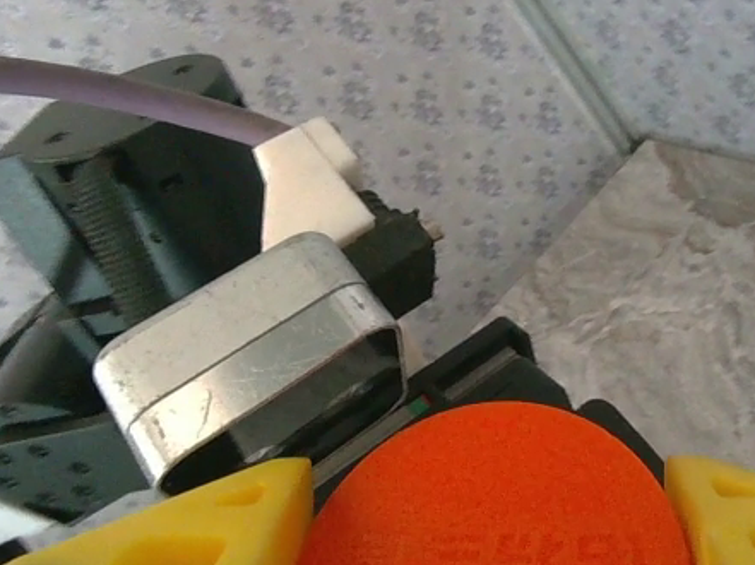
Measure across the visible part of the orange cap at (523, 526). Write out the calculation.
True span ≈ 4.6 cm
Opposite edges: (314, 526), (678, 526)
Span in the image = 678 - 314 = 364 px
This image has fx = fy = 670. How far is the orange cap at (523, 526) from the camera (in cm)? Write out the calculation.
Distance from the camera = focal length · true span / span in the image = 670 · 4.6 / 364 = 8.5 cm
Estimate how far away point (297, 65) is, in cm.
73.3
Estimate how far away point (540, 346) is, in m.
0.748
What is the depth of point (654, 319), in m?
0.671
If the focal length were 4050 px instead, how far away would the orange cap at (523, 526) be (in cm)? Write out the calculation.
Distance from the camera = focal length · true span / span in the image = 4050 · 4.6 / 364 = 51.2 cm
